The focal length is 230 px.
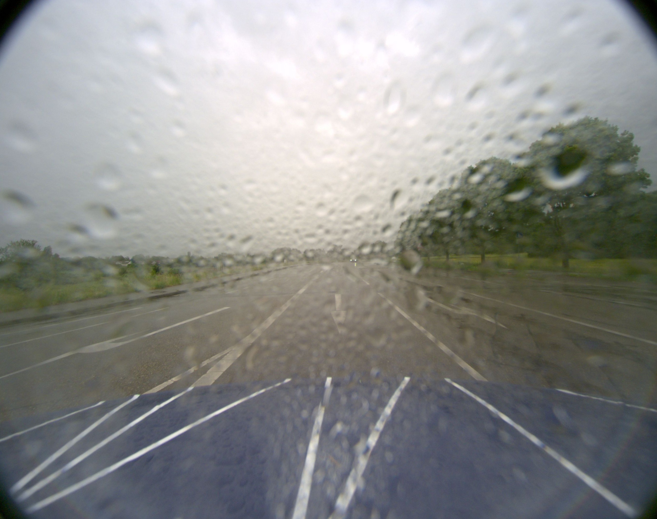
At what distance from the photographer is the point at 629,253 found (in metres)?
36.9

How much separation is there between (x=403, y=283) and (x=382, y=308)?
258 inches

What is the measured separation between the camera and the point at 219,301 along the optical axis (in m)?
9.75

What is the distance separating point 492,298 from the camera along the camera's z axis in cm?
813

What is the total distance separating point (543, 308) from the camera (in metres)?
6.69

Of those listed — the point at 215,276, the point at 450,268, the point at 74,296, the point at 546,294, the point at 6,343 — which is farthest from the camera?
the point at 450,268

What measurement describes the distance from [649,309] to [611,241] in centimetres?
5231

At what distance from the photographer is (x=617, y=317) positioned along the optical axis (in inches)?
220

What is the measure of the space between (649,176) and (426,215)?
75.7 feet

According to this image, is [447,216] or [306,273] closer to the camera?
[306,273]

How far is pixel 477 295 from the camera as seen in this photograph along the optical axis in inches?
350

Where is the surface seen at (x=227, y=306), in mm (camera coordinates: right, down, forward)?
(-3823, 1666, 8661)

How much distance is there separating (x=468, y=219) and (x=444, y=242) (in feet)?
41.3

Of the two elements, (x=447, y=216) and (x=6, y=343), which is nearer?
(x=6, y=343)

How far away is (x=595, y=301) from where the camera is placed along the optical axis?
7561 mm

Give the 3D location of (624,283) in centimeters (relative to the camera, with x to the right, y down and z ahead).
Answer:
(1430, 106, 1119)

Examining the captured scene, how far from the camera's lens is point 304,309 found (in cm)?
754

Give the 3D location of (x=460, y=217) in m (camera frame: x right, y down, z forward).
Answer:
(14.44, -4.93, 25.41)

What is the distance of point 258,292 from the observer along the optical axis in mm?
11827

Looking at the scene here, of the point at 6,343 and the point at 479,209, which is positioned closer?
the point at 6,343

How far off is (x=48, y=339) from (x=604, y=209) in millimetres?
28305

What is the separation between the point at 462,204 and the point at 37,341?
30.1m

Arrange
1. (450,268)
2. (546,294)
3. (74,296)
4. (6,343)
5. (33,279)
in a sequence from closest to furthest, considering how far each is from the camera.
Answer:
(6,343)
(546,294)
(74,296)
(450,268)
(33,279)
